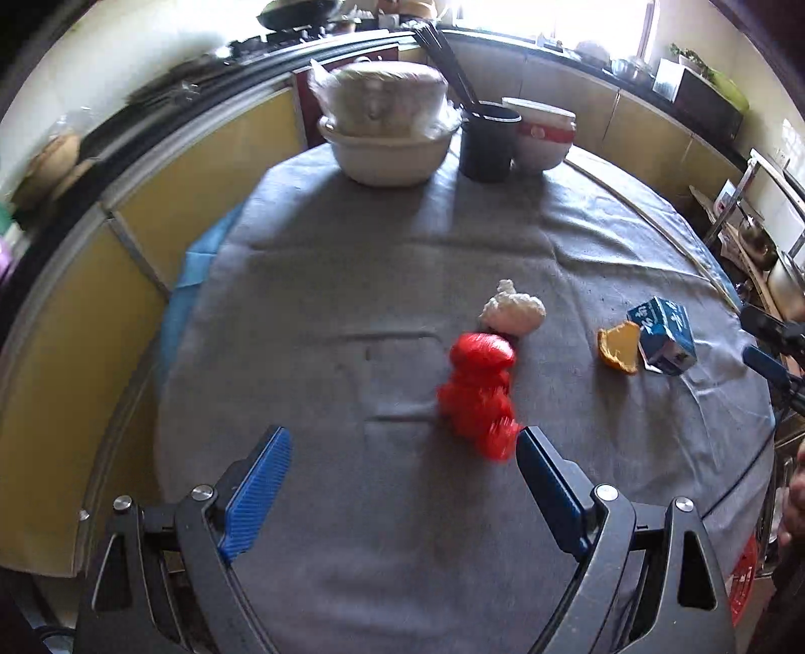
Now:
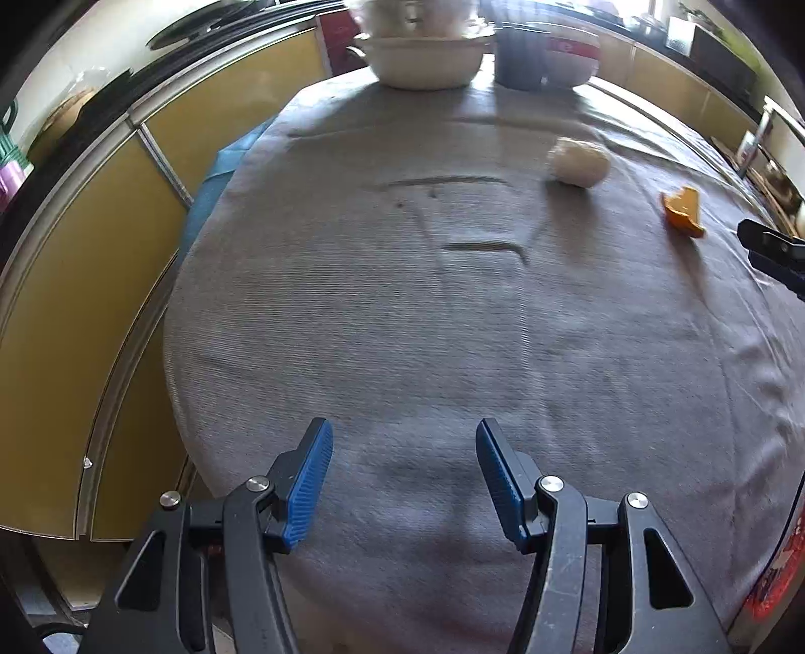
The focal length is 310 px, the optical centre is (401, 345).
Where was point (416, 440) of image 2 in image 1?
[343, 567]
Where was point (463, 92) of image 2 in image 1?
[423, 190]
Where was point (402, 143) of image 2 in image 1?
[351, 277]
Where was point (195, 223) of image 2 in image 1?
[169, 341]
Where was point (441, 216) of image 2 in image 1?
[373, 382]
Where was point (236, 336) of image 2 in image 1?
[213, 475]
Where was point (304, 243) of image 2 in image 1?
[260, 398]
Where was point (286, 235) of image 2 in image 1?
[246, 385]
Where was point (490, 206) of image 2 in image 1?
[419, 370]
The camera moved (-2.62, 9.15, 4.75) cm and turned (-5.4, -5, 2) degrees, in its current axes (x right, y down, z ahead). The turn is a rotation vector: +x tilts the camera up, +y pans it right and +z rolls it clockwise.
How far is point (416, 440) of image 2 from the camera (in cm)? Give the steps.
Match in image 1: (343, 567)
Lens distortion: too large to triangulate
Depth by eye ≈ 13.5 cm
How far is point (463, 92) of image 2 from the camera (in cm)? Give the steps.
Match in image 1: (423, 190)
Lens distortion: too large to triangulate
Depth by eye ≈ 28.7 cm
